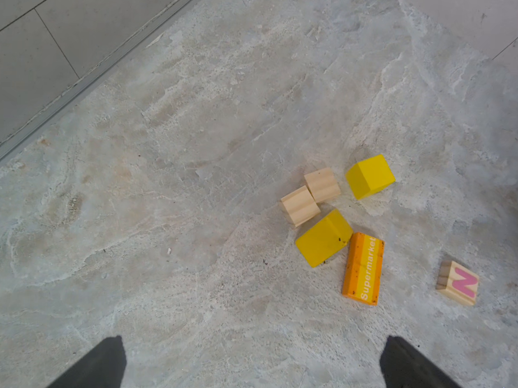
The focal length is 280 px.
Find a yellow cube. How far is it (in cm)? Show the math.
Pixel: (371, 177)
Endpoints: (361, 161), (377, 192)
Span in pixels = sqrt((377 - 361)^2 + (192 - 161)^2) = 35 px
Physical span: about 3.2 cm
Distance from the camera = focal length * physical span / span in pixels = 280 * 3.2 / 35 = 25.6 cm
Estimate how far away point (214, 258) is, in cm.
25.9
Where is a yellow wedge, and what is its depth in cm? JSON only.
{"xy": [323, 237], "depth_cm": 25.6}
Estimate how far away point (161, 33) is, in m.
0.334
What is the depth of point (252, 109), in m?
0.315
